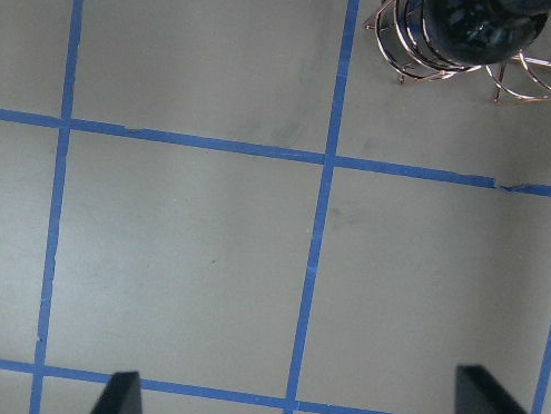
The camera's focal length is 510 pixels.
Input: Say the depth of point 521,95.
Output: 46.6 cm, roughly.
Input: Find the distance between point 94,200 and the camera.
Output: It's 47.3 cm away.
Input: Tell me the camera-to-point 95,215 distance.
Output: 47.6 cm.
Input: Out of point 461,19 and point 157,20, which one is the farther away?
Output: Point 157,20 is farther.
